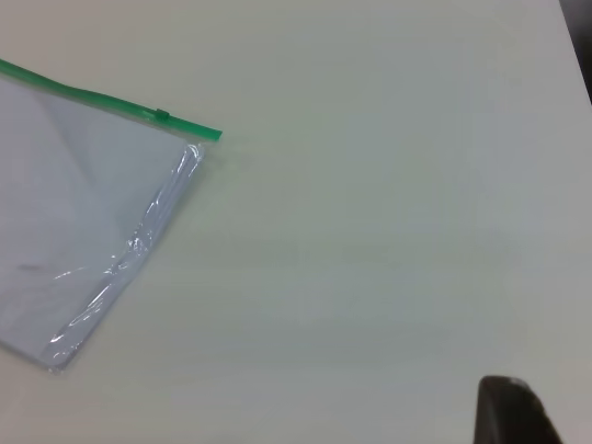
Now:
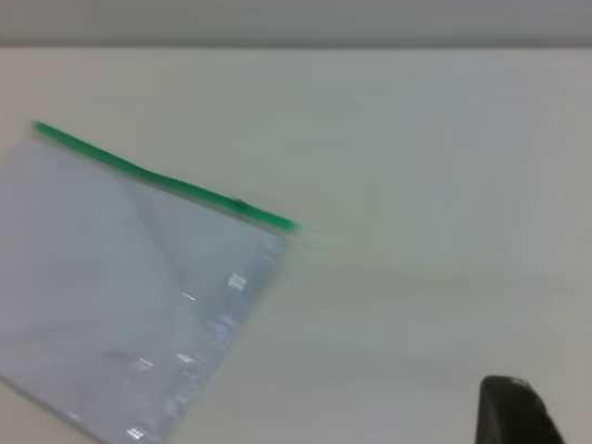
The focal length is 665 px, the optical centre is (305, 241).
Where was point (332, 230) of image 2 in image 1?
[257, 142]
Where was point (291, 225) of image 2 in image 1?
[215, 134]
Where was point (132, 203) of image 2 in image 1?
[45, 114]
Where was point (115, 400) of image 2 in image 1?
[29, 310]
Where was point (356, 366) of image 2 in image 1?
[280, 273]
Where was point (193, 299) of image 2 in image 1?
[112, 211]
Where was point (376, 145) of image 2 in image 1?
[303, 58]
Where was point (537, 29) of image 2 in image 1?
out of view
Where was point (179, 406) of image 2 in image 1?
[97, 314]
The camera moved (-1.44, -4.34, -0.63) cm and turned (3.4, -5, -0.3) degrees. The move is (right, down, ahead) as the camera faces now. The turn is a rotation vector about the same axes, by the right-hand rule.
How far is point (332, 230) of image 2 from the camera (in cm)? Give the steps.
In image 1: (257, 142)
Lens distortion: small
With the camera's turn undone = (257, 142) rotated by (-3.4, 5, 0.3) degrees = (316, 182)
Disparity in y = 182 - 230 = -48 px
Pixels from centre = 182 - 241 = -59 px
Depth = (focal length · move down - pixels from centre · move ahead) / disparity = (665 · (-4.34) - (-59) · (-0.63)) / (-48) = (-2886.1 - 37.17) / (-48) = -2923.27 / (-48) = 60.9 cm
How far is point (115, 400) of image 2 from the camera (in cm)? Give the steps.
In image 1: (29, 310)
Lens distortion: small
With the camera's turn undone = (29, 310) rotated by (-3.4, 5, 0.3) degrees = (93, 346)
Disparity in y = 346 - 400 = -54 px
Pixels from centre = 346 - 241 = 105 px
Depth = (focal length · move down - pixels from centre · move ahead) / disparity = (665 · (-4.34) - 105 · (-0.63)) / (-54) = (-2886.1 - (-66.15)) / (-54) = -2819.95 / (-54) = 52.2 cm
